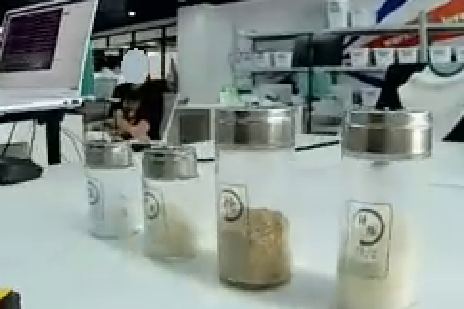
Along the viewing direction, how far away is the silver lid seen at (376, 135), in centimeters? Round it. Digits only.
20
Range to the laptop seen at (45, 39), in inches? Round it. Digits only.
34
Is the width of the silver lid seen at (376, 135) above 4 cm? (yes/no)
no
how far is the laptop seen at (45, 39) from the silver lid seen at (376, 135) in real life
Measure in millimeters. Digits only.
883
